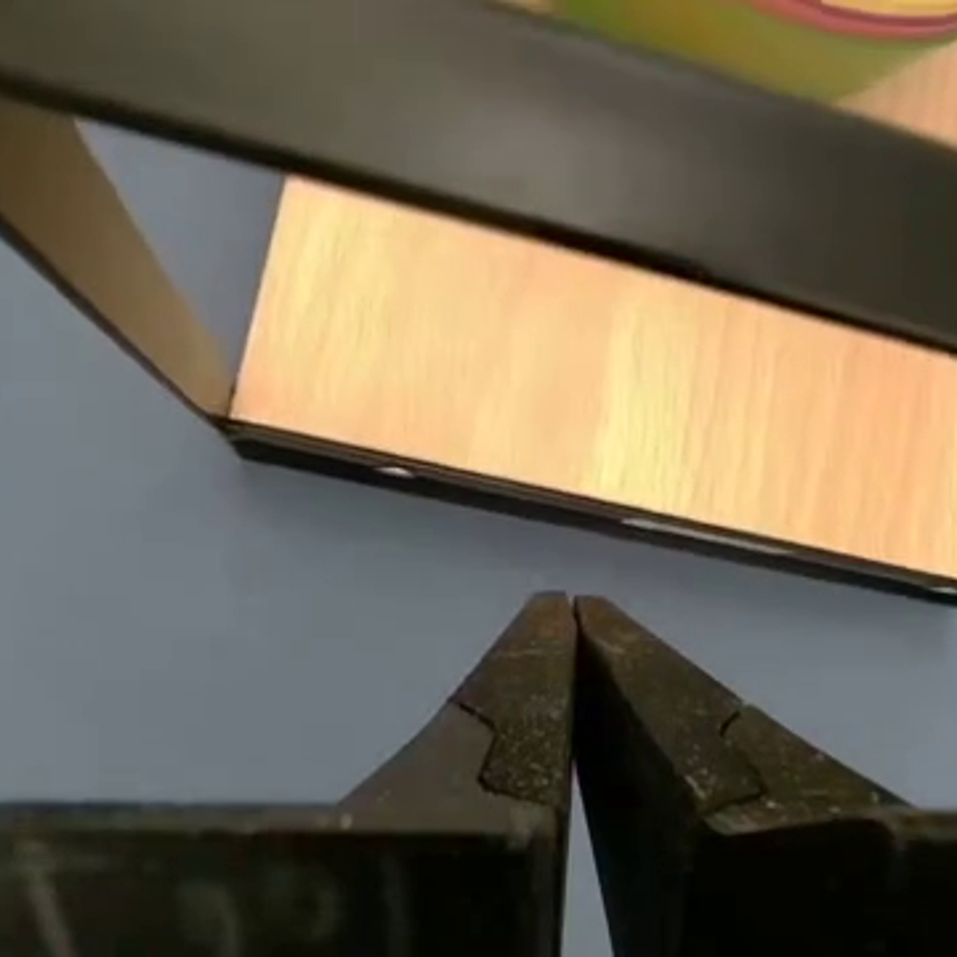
My fingers reach the small green plastic bowl at pixel (814, 49) once I move 5.1 centimeters right, 7.7 centimeters up and 8.7 centimeters forward.
